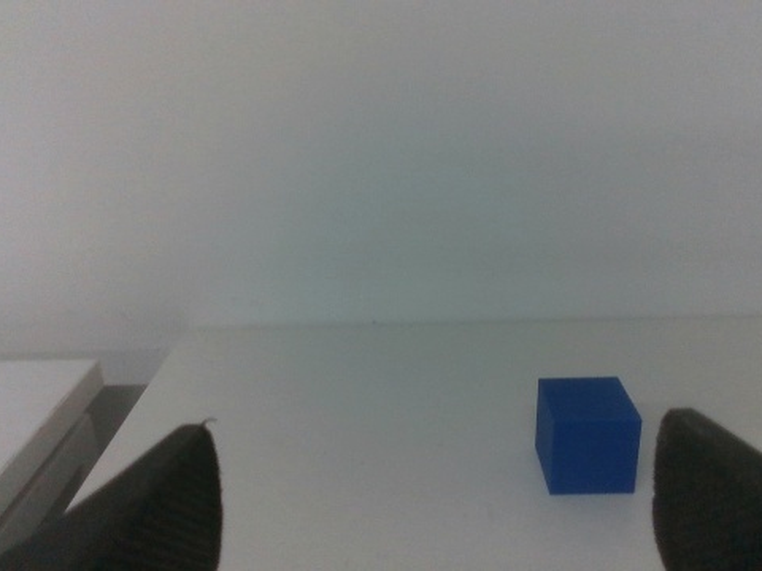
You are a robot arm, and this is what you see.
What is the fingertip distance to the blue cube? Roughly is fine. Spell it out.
Thirty-one centimetres
